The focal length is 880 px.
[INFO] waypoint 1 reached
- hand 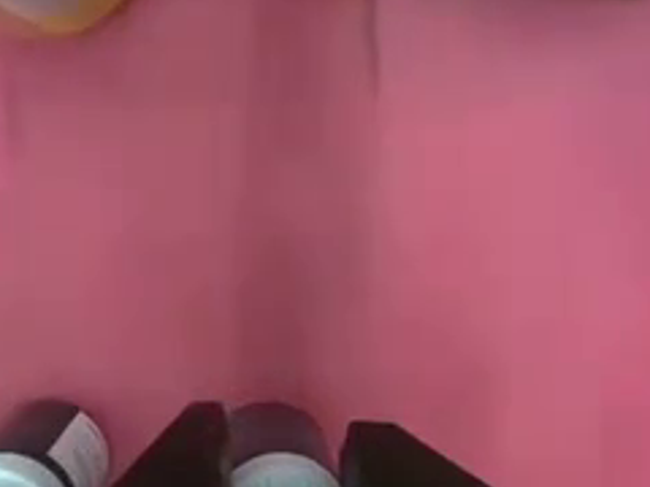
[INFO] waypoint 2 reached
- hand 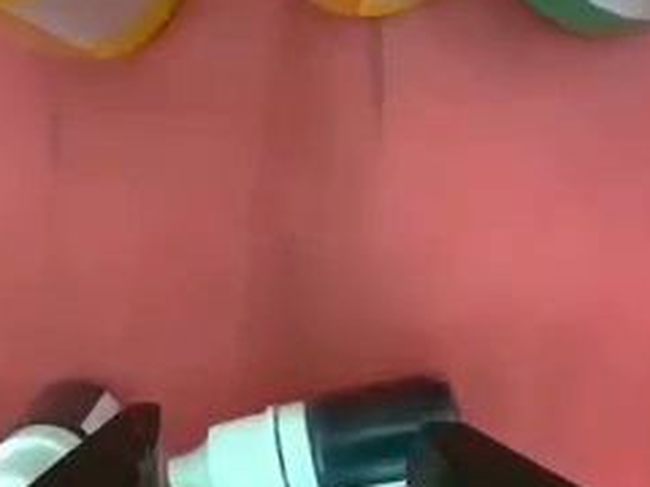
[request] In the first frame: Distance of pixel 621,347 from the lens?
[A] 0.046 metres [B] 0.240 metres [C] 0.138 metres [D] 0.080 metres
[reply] C
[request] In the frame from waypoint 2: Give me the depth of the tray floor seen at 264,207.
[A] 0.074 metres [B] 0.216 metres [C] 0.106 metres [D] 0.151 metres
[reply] D
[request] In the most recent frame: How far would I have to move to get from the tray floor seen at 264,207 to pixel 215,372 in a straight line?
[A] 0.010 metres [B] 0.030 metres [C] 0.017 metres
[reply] B
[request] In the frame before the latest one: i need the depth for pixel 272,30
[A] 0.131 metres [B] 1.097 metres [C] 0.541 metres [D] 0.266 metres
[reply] A
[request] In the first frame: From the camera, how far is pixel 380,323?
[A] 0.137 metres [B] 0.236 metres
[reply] A
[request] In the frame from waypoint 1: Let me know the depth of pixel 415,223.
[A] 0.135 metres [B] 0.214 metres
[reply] A
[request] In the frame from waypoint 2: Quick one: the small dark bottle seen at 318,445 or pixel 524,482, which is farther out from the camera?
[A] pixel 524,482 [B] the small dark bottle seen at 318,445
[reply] B
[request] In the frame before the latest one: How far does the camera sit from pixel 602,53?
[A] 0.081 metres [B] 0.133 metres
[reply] B
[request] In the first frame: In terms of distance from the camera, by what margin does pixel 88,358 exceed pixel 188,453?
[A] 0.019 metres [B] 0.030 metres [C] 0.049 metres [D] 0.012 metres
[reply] C
